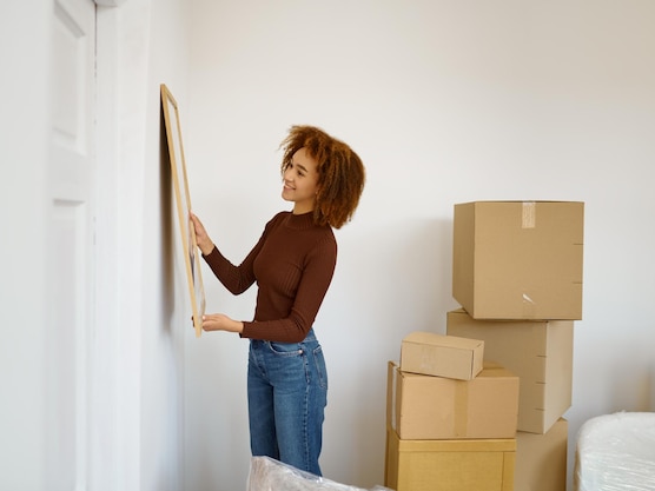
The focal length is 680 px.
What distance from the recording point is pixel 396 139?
9.06 ft

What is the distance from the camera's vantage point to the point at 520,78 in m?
2.80

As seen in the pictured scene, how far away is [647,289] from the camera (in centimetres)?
289

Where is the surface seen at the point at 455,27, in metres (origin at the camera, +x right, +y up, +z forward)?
(0.52, 0.89, 2.75)

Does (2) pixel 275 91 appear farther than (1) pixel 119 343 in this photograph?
Yes

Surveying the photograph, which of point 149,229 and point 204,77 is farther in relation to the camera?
point 204,77

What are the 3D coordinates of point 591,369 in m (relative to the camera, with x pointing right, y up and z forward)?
(1.13, -0.53, 2.89)

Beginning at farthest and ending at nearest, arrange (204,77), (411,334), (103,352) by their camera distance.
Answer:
(204,77), (411,334), (103,352)

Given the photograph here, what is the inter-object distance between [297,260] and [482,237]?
64 centimetres

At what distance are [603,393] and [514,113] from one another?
1.26 m

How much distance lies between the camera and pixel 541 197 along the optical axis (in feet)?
9.28

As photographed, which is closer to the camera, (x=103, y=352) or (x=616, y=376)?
(x=103, y=352)

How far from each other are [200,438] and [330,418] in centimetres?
53

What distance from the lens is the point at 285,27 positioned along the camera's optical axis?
8.81ft

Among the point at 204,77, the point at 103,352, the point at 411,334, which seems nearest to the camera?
the point at 103,352

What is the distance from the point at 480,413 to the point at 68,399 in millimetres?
1285

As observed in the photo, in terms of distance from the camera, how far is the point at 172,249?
216cm

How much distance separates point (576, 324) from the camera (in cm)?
287

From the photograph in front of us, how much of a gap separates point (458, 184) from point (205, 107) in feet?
3.50

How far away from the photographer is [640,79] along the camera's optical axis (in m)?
2.83

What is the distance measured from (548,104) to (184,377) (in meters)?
1.86

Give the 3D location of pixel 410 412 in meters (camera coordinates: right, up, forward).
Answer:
(0.26, -0.52, 2.12)

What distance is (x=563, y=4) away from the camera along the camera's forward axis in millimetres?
2783
